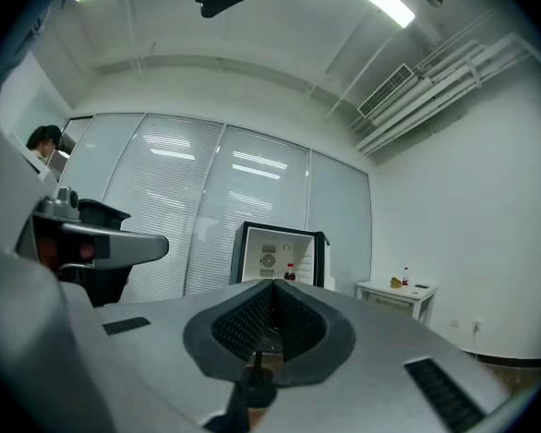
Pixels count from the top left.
What's the range from the camera to point (388, 186)? (in feet) -> Approx. 5.7 feet.
Depth estimate for point (366, 218), please. (in feet) -> Approx. 5.7 feet.
Out of point (211, 211) and point (394, 186), which is closer in? -> Point (211, 211).
